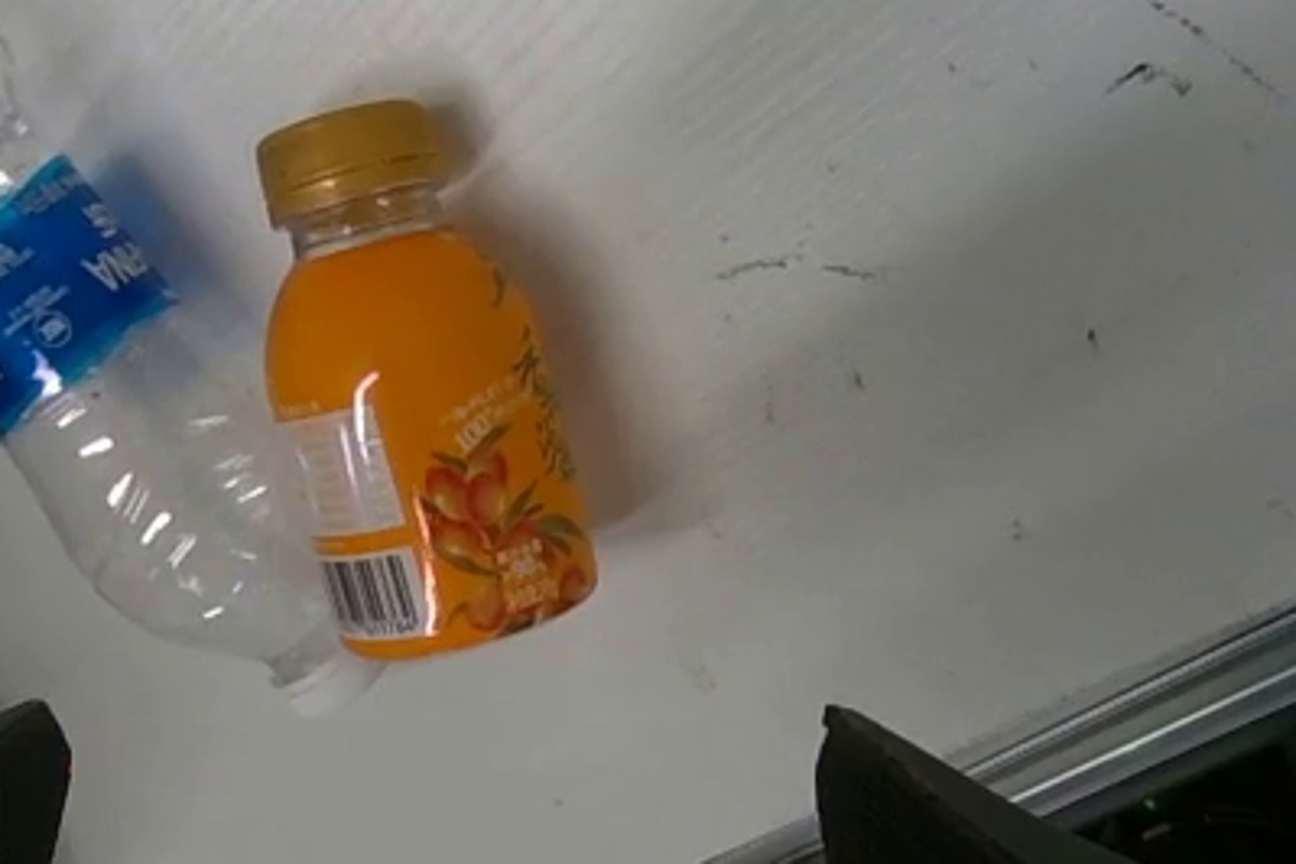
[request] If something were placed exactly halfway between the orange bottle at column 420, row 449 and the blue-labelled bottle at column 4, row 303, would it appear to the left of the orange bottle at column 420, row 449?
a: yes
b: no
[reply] a
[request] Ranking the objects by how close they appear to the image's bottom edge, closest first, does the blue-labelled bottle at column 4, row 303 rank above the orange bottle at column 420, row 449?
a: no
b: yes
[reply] a
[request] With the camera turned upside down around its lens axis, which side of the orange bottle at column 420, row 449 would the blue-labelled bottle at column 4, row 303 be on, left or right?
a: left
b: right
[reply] b
